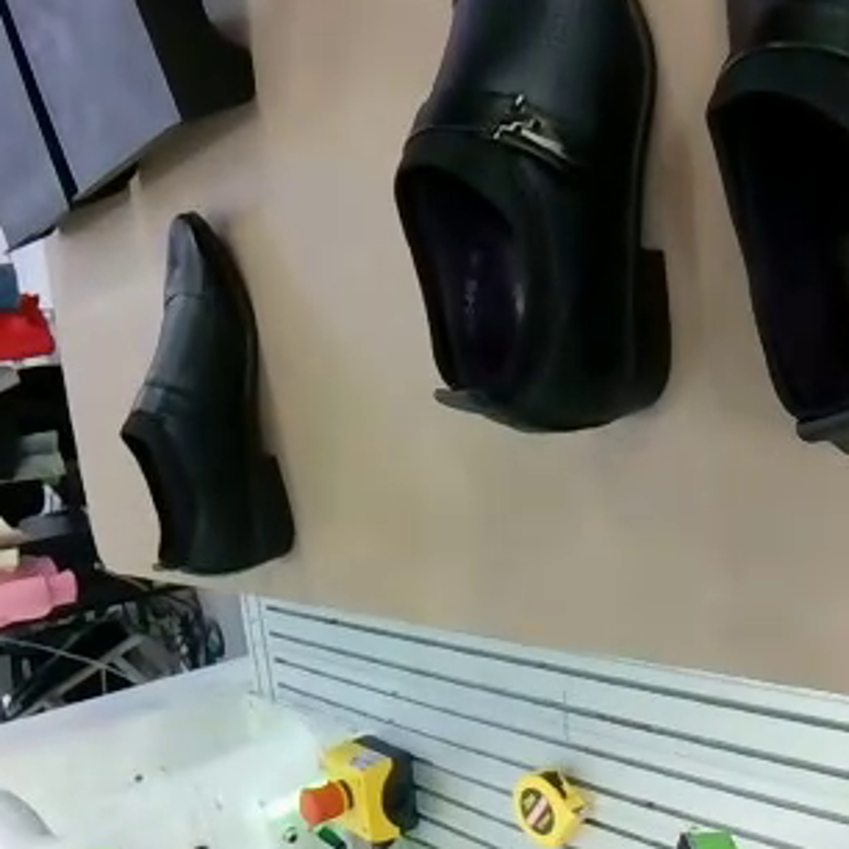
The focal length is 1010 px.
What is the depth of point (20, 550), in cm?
194.8
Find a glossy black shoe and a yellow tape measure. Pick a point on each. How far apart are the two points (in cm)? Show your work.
Glossy black shoe: at (195, 434), depth ≈ 69.5 cm
Yellow tape measure: at (545, 800), depth ≈ 75.9 cm
Offset across the image ≈ 37.3 cm
Depth offset = 75.9 - 69.5 = 6.4 cm
Total distance = √(offset across the image² + depth offset²) = √(37.3² + 6.4²) = 37.8 cm
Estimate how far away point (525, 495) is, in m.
0.533
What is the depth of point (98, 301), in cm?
96.9
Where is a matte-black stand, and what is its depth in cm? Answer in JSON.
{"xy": [76, 65], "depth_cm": 69.5}
